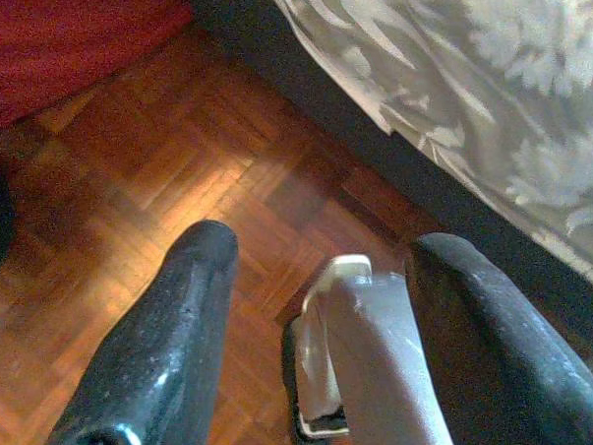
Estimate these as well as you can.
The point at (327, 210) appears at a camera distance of 62.3 centimetres.
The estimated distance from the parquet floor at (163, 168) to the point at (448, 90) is 42.7 centimetres.
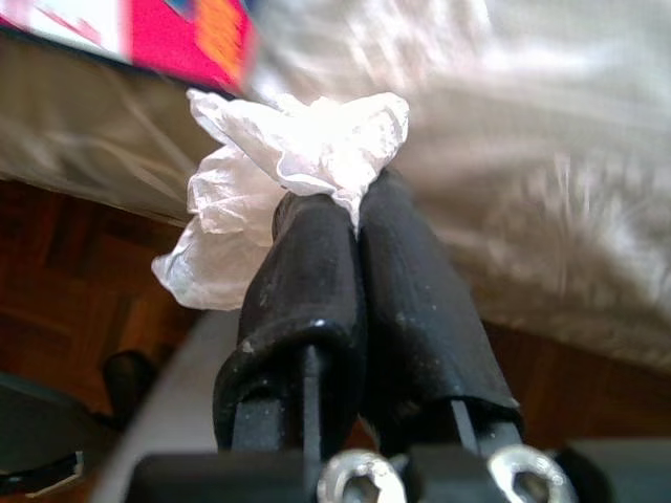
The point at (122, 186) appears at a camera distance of 23.9 centimetres.
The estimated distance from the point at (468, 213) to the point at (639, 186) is 7.3 centimetres.
